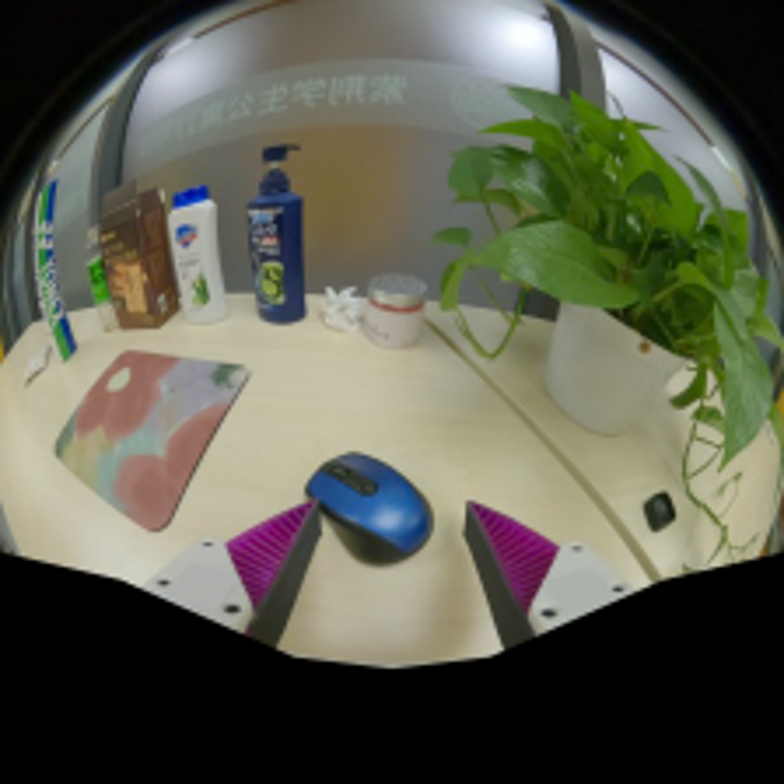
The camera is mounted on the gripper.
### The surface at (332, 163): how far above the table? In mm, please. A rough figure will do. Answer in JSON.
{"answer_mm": 212}

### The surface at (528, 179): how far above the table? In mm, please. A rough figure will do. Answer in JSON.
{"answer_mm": 220}

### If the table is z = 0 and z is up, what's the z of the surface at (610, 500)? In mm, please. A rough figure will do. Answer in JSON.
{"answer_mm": 0}

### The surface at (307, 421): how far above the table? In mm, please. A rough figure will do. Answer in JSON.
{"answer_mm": 0}

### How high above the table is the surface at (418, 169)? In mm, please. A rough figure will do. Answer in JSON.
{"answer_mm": 208}

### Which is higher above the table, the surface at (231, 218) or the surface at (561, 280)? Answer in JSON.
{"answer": "surface at (561, 280)"}

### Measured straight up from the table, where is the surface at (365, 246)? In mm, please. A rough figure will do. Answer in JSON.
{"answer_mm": 56}

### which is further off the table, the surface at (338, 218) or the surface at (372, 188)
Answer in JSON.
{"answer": "surface at (372, 188)"}

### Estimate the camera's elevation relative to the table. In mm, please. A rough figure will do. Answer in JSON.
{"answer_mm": 208}

